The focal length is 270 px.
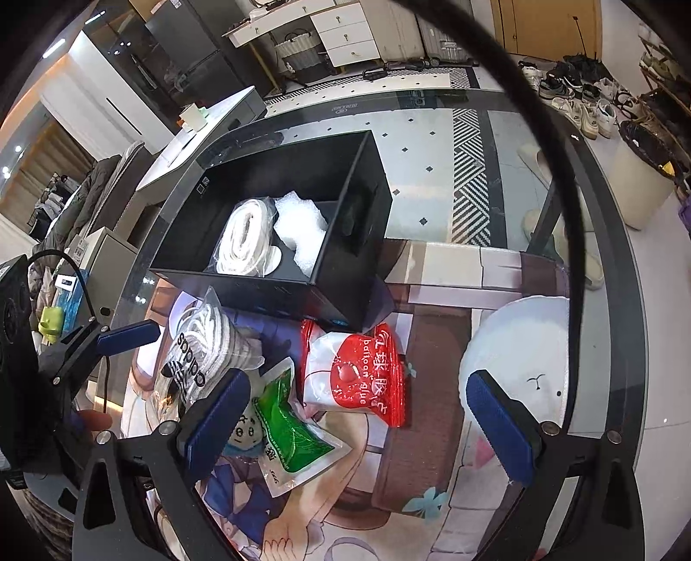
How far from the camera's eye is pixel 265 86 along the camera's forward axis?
1.593 metres

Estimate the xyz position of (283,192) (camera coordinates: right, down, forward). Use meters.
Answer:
(-0.071, -0.101, 0.230)

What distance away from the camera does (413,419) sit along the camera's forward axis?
0.146 m

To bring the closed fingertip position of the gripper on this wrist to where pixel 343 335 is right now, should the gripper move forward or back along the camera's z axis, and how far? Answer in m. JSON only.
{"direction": "forward", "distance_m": 0.030}

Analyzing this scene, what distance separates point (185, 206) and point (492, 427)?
278 millimetres

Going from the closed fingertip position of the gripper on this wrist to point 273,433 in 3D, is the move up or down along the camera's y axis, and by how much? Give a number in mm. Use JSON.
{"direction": "down", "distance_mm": 51}

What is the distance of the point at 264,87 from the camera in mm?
1596

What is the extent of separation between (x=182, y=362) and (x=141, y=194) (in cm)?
138.6

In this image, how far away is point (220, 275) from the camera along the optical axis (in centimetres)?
13.8

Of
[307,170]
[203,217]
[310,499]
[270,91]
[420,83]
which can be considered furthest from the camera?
[270,91]

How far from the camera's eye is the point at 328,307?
0.461 ft

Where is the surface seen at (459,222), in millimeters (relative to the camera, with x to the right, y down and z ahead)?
(247, -186, 596)

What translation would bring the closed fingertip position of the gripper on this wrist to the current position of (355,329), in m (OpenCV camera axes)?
(-0.003, -0.016, 0.043)

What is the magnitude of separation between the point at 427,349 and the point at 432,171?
65.0 cm

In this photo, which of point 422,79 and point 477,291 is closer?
point 477,291

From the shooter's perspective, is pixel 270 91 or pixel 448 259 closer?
pixel 448 259

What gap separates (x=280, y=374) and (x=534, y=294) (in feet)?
0.599

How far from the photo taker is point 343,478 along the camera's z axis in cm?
14.2

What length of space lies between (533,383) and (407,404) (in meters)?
0.081

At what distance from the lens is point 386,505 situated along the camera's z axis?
12.8 cm

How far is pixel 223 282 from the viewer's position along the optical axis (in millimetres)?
149

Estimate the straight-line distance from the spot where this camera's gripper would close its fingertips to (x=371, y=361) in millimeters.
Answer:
16

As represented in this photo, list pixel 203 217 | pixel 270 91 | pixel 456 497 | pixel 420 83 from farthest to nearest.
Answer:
pixel 270 91 → pixel 420 83 → pixel 203 217 → pixel 456 497

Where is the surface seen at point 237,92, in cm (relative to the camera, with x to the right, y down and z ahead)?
(-98.6, -169.4, 150.0)

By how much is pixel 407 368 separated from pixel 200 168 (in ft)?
1.877

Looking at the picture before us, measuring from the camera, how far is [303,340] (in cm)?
17.1

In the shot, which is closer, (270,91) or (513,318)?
(513,318)
